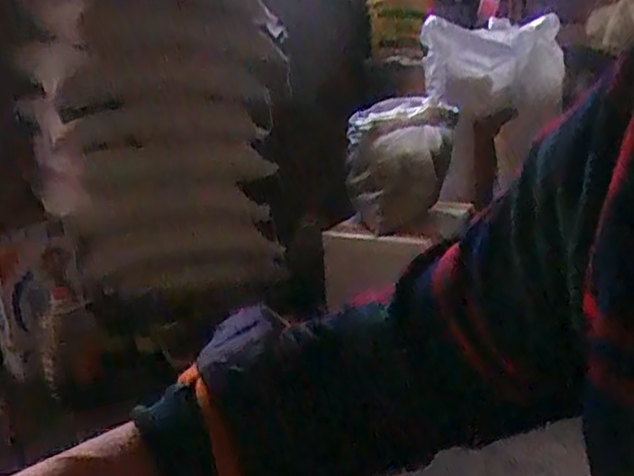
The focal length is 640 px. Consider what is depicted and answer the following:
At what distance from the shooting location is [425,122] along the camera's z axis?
1769 mm

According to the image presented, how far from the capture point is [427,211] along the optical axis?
1.92 m

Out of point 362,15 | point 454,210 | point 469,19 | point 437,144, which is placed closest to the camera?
point 437,144

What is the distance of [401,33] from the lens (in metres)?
2.39

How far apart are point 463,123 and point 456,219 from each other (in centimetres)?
30.4

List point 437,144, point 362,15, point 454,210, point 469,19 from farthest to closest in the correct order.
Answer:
1. point 362,15
2. point 469,19
3. point 454,210
4. point 437,144

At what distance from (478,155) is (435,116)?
338 millimetres

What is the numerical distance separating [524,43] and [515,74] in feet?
0.42

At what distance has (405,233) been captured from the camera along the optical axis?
1.89m

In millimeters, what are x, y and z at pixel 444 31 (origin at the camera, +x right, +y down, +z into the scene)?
(430, -697, 2155)

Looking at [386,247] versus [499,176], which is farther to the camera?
[499,176]

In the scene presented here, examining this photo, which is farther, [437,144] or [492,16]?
[492,16]

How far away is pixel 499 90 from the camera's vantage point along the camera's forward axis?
208.5 centimetres

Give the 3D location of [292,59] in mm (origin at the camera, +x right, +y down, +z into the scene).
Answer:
(-84, -602, 2164)

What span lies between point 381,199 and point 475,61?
1.983 feet

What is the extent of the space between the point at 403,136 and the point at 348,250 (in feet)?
1.17

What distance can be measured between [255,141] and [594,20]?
147.1 cm

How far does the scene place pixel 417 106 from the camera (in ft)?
5.78

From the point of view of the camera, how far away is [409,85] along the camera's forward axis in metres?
2.16

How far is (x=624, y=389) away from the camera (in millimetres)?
211

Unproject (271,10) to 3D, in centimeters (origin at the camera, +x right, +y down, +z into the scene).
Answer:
(-13.6, -68.1, 191.4)

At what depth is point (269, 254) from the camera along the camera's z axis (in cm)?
223.4

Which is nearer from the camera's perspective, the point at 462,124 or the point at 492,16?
the point at 462,124
